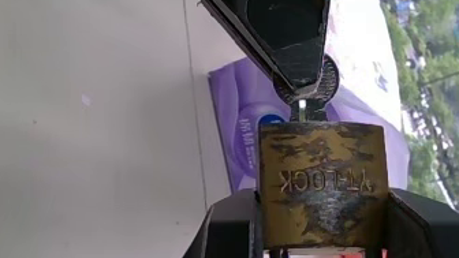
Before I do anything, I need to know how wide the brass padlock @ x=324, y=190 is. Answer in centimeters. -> 2.4 centimeters or so.
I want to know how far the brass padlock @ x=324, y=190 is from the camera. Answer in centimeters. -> It's 9.8 centimeters away.
